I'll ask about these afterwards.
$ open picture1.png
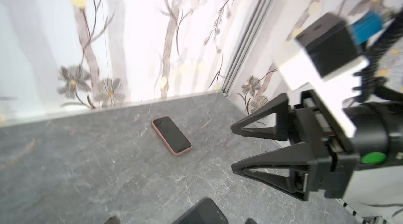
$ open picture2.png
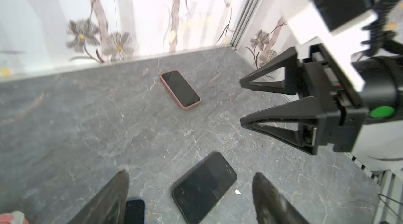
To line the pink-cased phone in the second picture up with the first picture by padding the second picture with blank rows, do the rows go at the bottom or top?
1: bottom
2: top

2

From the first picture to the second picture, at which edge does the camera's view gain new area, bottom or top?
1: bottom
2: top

1

